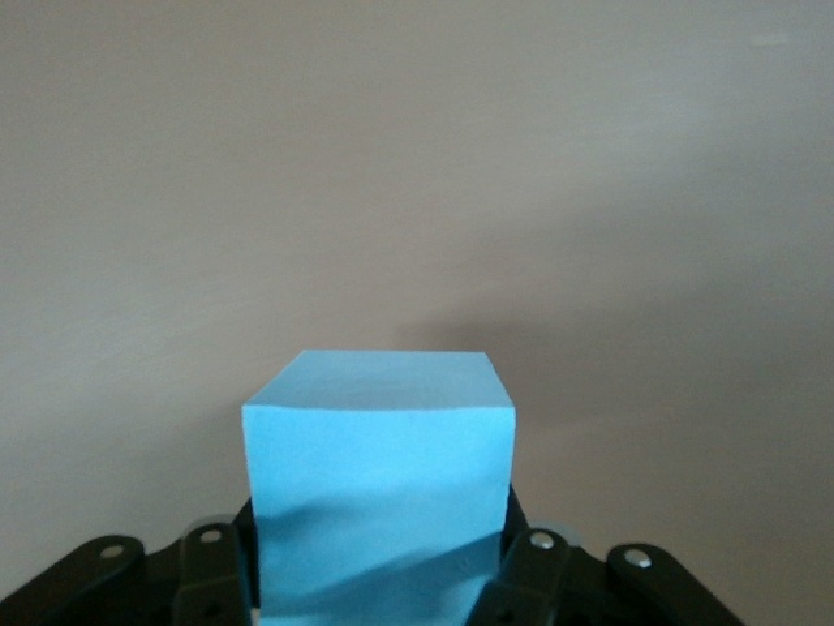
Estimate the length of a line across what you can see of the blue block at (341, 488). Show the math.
Real size ≈ 5.7 cm
Edge pixels: (252, 488), (507, 488)
Size in pixels = 507 - 252 = 255 px
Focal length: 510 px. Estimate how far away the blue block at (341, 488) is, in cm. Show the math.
Distance from the camera = focal length × real size / size in pixels = 510 × 5.7 / 255 = 11.4 cm
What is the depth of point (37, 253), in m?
0.240
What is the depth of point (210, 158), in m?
0.240
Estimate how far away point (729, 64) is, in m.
0.243
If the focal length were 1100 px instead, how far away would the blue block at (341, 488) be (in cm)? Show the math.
Distance from the camera = focal length × real size / size in pixels = 1100 × 5.7 / 255 = 24.6 cm
